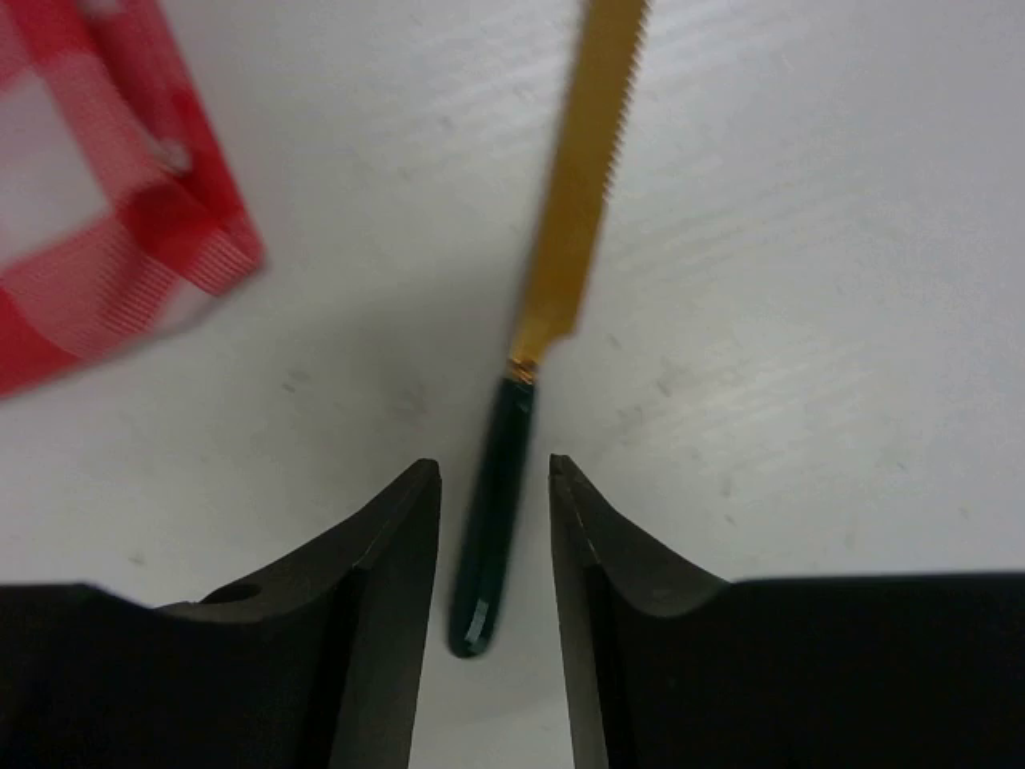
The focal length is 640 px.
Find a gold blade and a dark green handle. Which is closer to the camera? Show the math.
Gold blade: at (614, 24), depth ≈ 13.9 cm
Dark green handle: at (497, 495), depth ≈ 16.3 cm
Compare the depths: 13.9 < 16.3
Closer: gold blade
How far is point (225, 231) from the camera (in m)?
0.146
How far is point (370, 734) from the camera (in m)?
0.080
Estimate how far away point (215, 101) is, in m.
0.143
